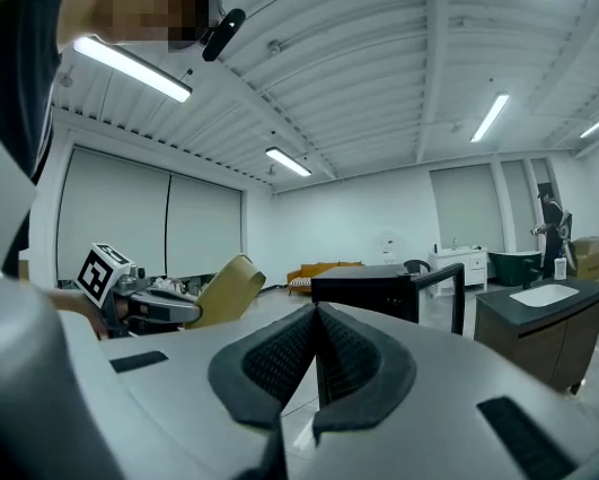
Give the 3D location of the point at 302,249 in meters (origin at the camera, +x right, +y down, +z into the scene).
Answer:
(0.083, 0.231, 4.349)

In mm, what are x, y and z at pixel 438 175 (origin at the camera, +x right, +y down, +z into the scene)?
(2995, -1342, 2816)

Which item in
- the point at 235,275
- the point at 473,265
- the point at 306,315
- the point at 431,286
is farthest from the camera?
the point at 473,265

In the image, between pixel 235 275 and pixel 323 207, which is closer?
pixel 235 275

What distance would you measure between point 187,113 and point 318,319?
2819 millimetres

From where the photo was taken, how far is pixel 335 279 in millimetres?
671

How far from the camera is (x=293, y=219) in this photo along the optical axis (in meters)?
4.498

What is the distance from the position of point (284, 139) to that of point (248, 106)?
103.5 centimetres

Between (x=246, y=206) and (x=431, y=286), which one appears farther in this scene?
(x=246, y=206)

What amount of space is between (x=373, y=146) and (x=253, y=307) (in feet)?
13.124

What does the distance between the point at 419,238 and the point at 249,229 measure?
3903 mm

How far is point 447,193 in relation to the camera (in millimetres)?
2738

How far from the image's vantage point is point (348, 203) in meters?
3.786

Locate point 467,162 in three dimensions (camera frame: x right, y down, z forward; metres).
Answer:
(3.642, -1.617, 2.428)

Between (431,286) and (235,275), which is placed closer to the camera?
(235,275)

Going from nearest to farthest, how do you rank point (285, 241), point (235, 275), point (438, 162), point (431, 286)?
point (235, 275) < point (431, 286) < point (438, 162) < point (285, 241)

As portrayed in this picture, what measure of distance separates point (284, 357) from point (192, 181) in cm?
403.3

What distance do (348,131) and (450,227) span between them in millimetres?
2845

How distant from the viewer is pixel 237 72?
1253 millimetres

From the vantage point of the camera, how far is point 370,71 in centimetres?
118.8

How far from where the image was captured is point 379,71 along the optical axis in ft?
3.823

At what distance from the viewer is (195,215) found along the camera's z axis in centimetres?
332.3

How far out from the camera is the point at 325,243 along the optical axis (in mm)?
4052
